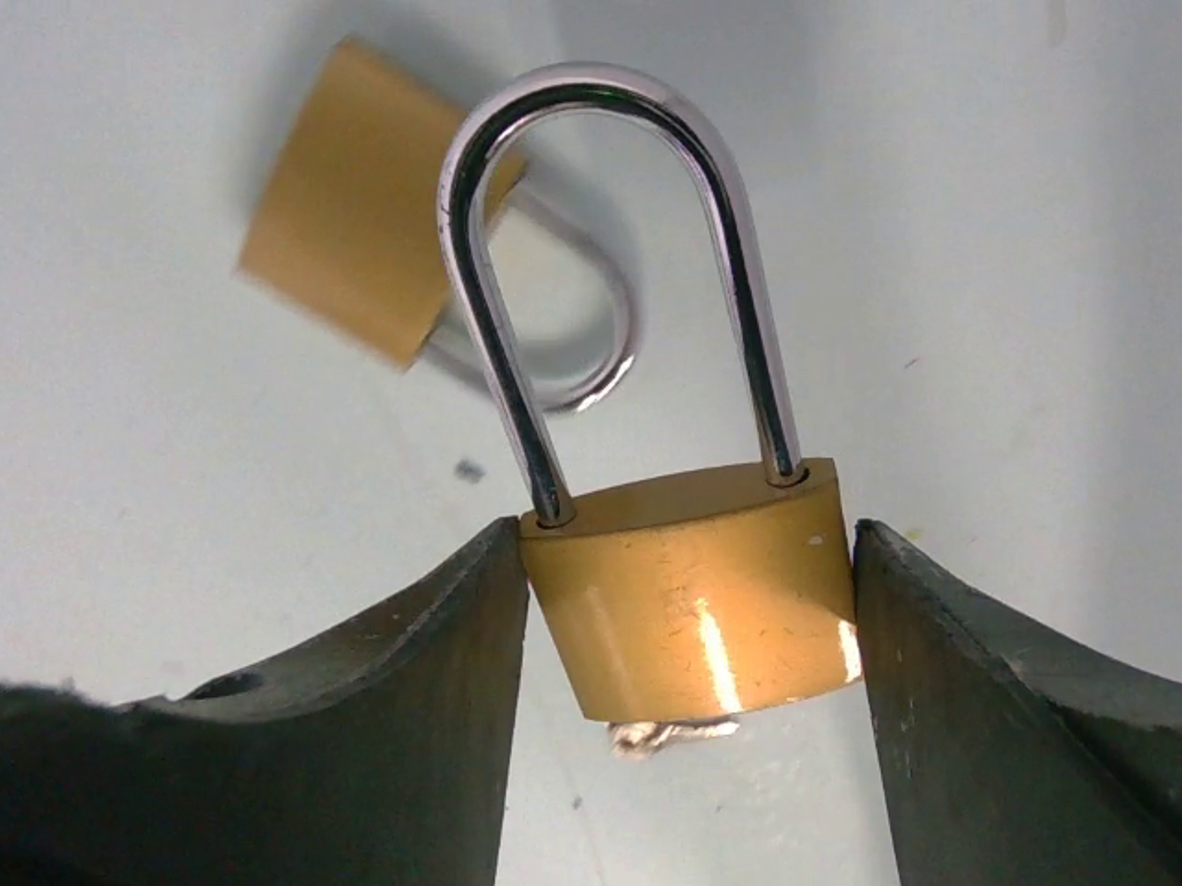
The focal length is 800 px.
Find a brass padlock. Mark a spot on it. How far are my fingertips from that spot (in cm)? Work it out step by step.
Where the fingertips would meet: at (694, 537), depth ≈ 14.9 cm
Brass padlock: at (687, 563), depth ≈ 12.9 cm
Ahead = object depth - fingertip depth = 12.9 - 14.9 = -2.0 cm
Right of the fingertips ≈ -0.1 cm
Down from the fingertips ≈ 0.2 cm
Distance = sqrt(ahead^2 + right^2 + down^2) = sqrt((-2.0)^2 + (-0.1)^2 + 0.2^2) = 2.0 cm
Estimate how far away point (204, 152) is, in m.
0.208
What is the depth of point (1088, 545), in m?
0.243
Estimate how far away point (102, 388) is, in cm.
23.5
